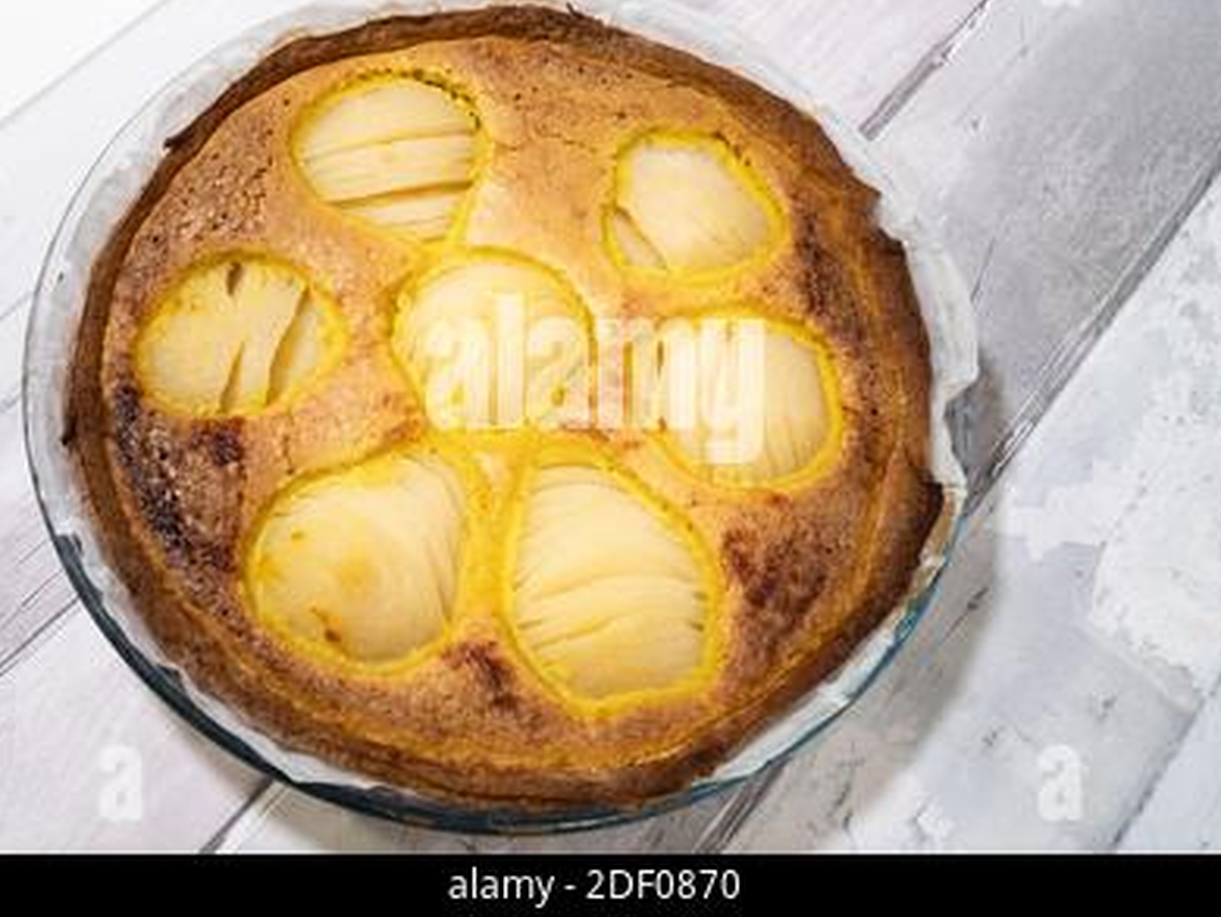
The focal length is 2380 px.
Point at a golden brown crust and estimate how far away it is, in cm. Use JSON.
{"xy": [370, 408], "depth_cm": 69.6}
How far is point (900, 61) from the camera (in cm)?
86.5
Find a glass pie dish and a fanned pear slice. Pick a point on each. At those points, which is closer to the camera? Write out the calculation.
Glass pie dish: pixel (129, 186), depth ≈ 75.6 cm
Fanned pear slice: pixel (605, 586), depth ≈ 68.0 cm
Depths: 68.0 < 75.6
Closer: fanned pear slice
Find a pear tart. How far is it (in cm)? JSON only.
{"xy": [489, 471], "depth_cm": 70.0}
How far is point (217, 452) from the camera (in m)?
0.692
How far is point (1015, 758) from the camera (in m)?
0.791
